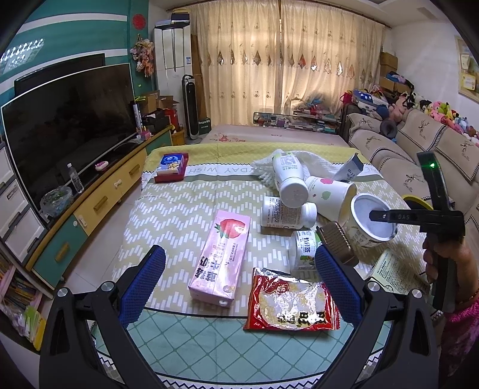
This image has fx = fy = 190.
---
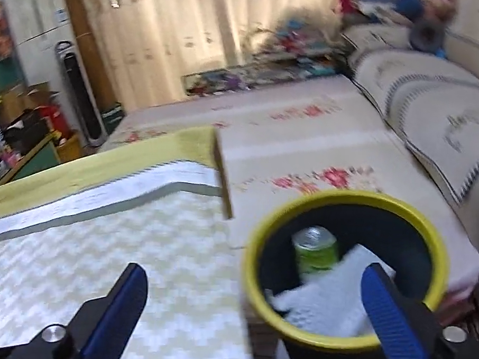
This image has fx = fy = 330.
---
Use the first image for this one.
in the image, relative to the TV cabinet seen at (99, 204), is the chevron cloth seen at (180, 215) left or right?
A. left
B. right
B
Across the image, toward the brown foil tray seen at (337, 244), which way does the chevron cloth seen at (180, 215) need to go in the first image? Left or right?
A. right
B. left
A
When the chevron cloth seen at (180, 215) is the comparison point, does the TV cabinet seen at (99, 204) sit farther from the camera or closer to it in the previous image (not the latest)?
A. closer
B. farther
B
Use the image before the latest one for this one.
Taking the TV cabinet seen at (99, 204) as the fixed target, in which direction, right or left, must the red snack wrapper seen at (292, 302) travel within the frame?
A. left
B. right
A
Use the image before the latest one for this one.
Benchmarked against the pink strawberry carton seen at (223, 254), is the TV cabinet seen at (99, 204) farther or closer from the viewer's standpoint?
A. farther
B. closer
A
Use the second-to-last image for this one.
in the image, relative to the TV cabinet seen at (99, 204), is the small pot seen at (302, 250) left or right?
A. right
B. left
A
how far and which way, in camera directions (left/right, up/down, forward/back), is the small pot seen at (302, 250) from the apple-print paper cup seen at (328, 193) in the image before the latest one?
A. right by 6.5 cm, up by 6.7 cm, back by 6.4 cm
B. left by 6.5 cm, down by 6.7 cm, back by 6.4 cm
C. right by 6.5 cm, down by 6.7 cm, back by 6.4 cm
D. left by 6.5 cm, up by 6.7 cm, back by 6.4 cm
B
